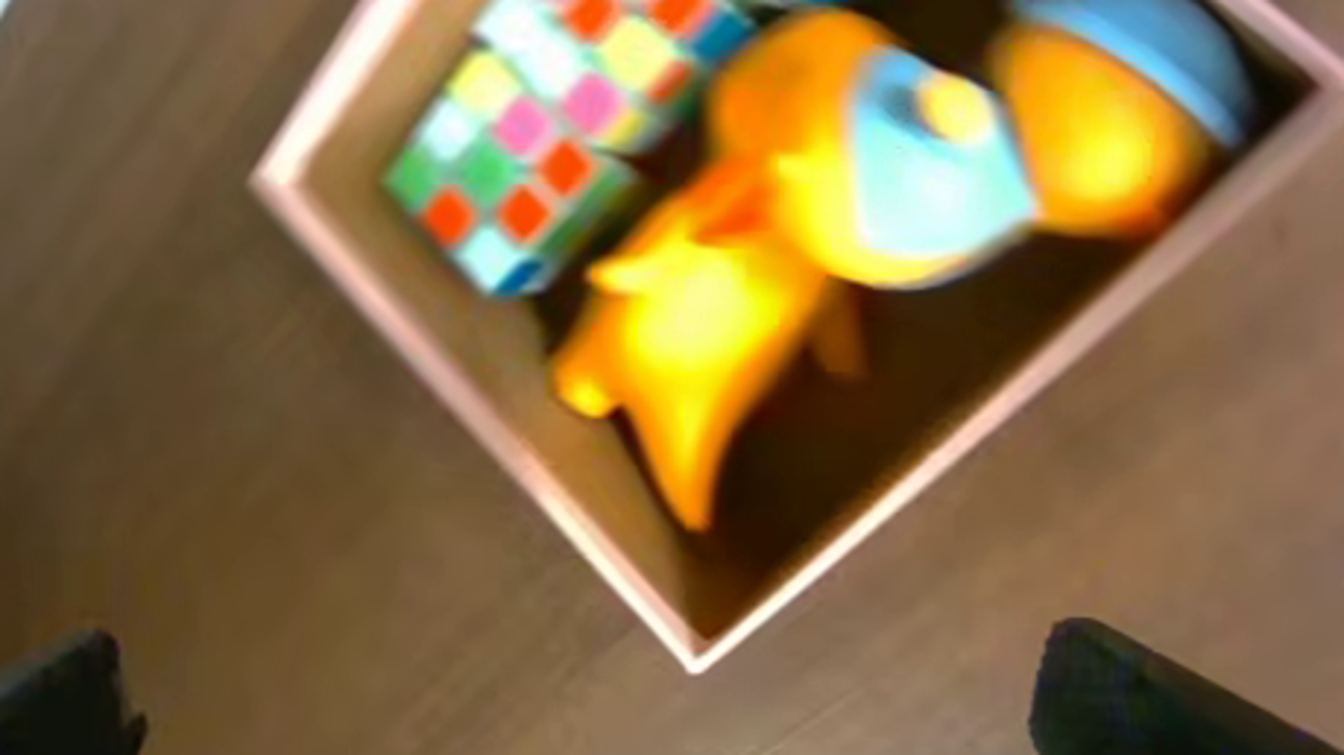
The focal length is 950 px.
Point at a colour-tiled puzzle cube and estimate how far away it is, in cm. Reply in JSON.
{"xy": [510, 191], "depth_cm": 29.7}
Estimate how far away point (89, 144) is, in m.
0.458
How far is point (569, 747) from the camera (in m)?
0.372
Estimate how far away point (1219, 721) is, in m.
0.071
